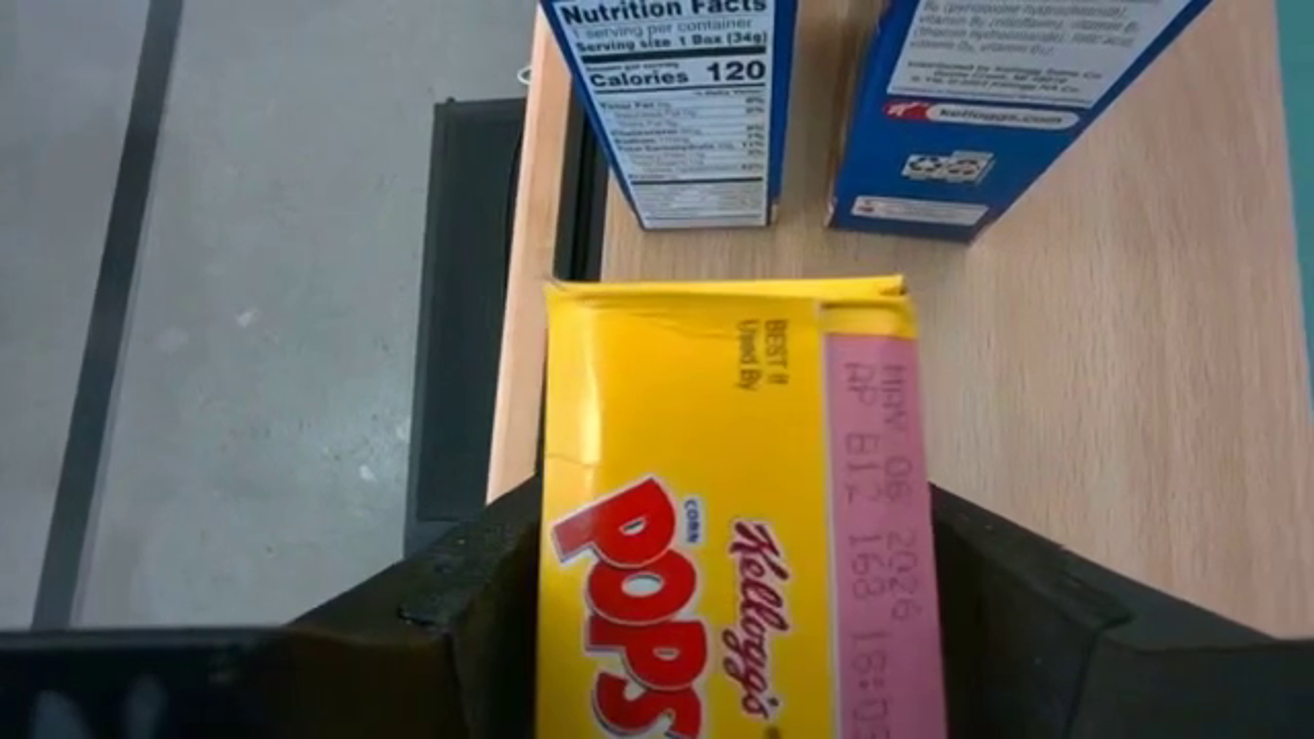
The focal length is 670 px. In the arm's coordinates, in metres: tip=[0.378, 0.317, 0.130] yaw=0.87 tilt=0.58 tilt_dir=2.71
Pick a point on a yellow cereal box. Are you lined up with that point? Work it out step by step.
Yellow cereal box: at (731, 536)
Where the gripper would land: (724, 492)
Error right in the picture ≈ 0.004 m
Error up in the picture ≈ -0.007 m
Picture right, in the arm's axes = (cos(yaw), sin(yaw)) = (cos(0.87), sin(0.87)) = (0.645, 0.764)
Picture up, in the arm's axes = (-sin(yaw), cos(yaw)) = (-0.764, 0.645)
Move = error right × picture right + error up × picture up = 0.004 × (0.645, 0.764) + (-0.007) × (-0.764, 0.645) = (0.008, -0.001) m
Target = tip + move = (0.378, 0.317) + (0.008, -0.001) = (0.386, 0.316) m
Length of the move = √(0.008² + (-0.001)²) = 0.008 m
Lined up (within 0.02 m)? 0.008 < 0.02, so yes
